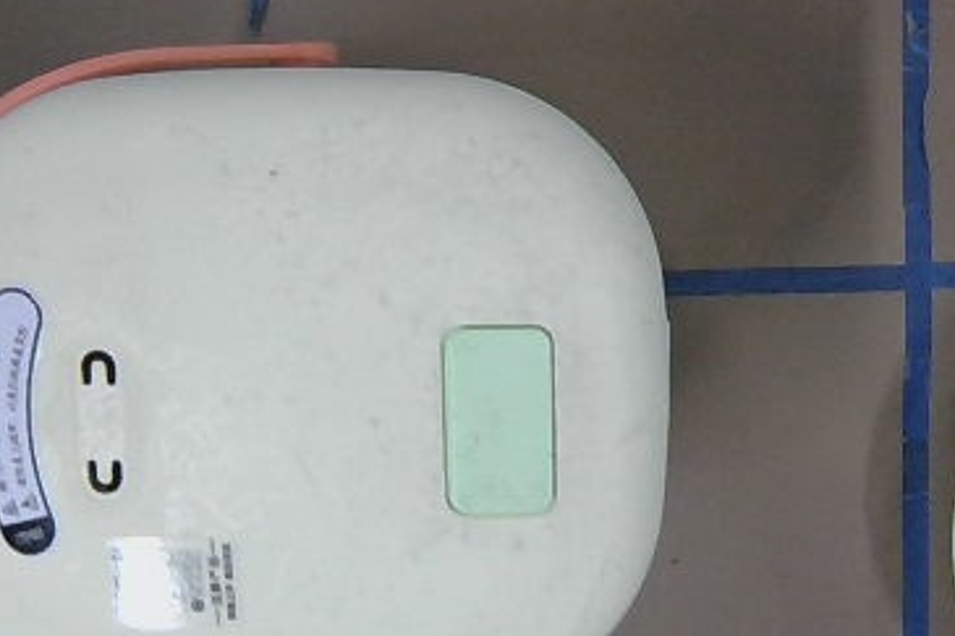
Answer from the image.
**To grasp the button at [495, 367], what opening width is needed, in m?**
Maybe 0.025m.

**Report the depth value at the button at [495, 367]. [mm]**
About 278mm.

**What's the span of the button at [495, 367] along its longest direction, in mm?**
I'd put the button at [495, 367] at 44mm.

